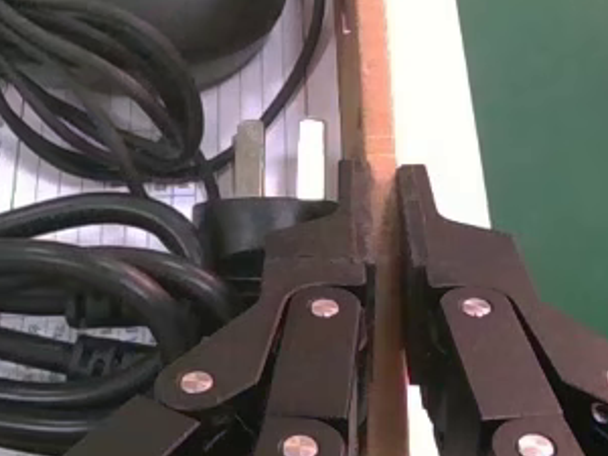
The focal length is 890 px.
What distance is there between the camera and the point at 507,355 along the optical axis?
103 millimetres

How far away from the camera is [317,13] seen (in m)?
0.224

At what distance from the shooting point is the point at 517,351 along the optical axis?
104 millimetres

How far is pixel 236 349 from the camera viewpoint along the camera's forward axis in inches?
4.25

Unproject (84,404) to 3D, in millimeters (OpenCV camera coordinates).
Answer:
(-40, 32, 166)

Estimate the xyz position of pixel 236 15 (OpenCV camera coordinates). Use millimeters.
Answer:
(-16, -51, 208)

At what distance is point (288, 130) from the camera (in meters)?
0.217

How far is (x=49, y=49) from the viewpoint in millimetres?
199

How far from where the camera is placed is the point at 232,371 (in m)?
0.103

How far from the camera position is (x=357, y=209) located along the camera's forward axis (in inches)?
5.54

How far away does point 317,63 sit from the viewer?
0.734ft
